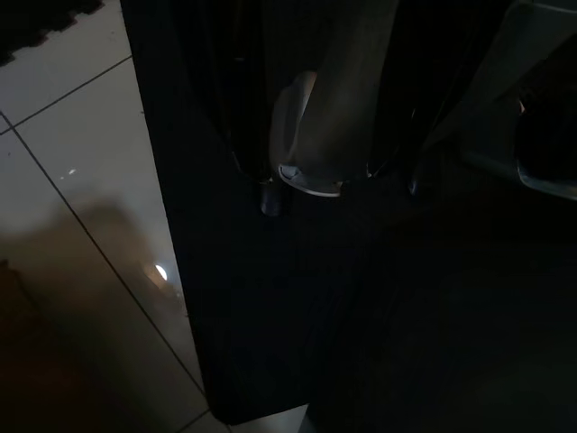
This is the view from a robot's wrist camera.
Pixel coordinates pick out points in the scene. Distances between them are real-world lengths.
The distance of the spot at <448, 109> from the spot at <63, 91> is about 74.0 centimetres.
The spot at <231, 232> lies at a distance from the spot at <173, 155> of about 17.4 centimetres.
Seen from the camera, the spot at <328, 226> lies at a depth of 68.1 centimetres.
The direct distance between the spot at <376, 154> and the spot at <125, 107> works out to 66.0 centimetres.
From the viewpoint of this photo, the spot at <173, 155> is 65.9 centimetres away.
